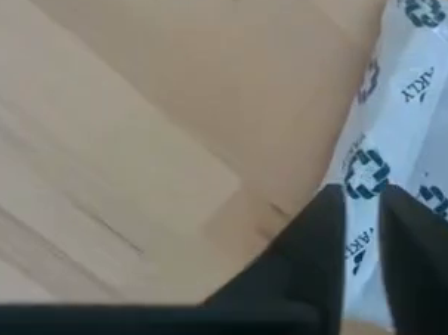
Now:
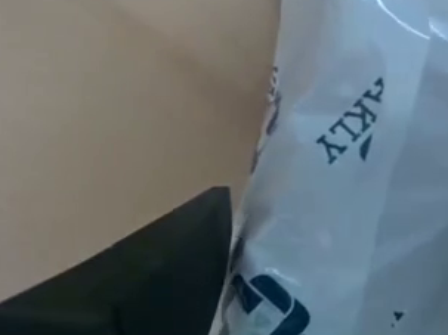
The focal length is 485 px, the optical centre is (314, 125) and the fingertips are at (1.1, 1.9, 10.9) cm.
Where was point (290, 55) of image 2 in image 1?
[389, 49]
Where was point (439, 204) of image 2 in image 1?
out of view
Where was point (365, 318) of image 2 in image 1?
[414, 173]
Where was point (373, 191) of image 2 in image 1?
[424, 118]
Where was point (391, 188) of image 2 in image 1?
[432, 118]
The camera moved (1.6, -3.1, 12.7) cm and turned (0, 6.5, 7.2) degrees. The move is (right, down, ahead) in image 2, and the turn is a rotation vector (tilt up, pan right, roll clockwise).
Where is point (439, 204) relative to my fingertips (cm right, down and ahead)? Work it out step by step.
Same point in image 1: out of view, so can't triangulate
Depth by eye ≈ 9.7 cm
Right of the camera = (x − centre x) × depth / focal length = (439 − 314) × 9.7 / 485 = 2.5 cm
Down from the camera = (y − centre y) × depth / focal length = (204 − 125) × 9.7 / 485 = 1.6 cm
Offset = (right, down, depth) − fingertips = (2.5, 1.6, 9.7) − (1.1, 1.9, 10.9) = (1.4, -0.3, -1.2) cm
Would the fingertips close on that exact spot? yes
